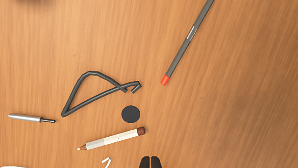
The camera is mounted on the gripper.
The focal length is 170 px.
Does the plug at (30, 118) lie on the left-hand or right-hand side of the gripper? Hmm, left.
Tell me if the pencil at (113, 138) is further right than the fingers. no
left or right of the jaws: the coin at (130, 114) Looks like left.
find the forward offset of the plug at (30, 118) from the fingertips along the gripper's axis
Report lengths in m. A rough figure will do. 0.11 m along the approach axis.
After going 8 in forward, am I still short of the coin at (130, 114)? no
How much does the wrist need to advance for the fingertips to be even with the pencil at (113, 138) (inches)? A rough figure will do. About 4 in, forward only.
